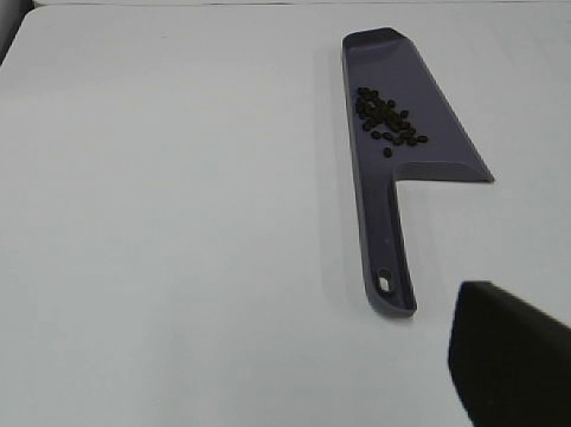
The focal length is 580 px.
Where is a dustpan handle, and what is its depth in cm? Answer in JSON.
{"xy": [390, 264], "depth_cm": 41.9}
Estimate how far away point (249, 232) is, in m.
0.446
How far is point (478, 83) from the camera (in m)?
0.552
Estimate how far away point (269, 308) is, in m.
0.402
